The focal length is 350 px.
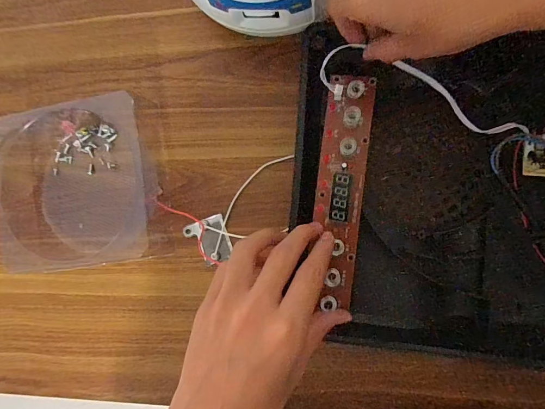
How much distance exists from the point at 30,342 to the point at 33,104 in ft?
0.887

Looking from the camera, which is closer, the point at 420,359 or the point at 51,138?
the point at 420,359

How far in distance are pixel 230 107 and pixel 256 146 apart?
0.050m

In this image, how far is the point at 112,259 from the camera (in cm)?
37.8

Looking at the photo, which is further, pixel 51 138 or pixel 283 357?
pixel 51 138

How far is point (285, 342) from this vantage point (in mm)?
208

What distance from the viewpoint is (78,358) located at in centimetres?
38.3

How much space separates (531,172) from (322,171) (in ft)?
0.523

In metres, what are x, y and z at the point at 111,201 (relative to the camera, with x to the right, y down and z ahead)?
(-0.176, -0.003, 0.381)

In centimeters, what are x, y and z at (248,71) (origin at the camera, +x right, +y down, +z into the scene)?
(-2.5, -14.3, 37.2)

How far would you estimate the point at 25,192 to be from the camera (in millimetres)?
398

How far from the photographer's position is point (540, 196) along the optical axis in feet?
1.001

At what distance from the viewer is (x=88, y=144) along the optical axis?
0.388 meters

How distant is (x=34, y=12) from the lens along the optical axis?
1.319 feet

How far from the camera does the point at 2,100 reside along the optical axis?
404mm

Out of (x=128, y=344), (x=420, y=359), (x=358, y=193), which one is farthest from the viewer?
(x=128, y=344)

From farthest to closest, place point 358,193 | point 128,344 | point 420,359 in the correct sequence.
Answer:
point 128,344 → point 420,359 → point 358,193

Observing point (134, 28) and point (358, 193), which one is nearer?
point (358, 193)

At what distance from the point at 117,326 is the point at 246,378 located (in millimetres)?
226

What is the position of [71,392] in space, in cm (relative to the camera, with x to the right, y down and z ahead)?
(-21.9, 20.6, 37.9)

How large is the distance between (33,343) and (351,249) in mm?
367

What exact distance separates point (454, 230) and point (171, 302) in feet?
0.957

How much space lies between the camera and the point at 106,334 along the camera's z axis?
37.9cm
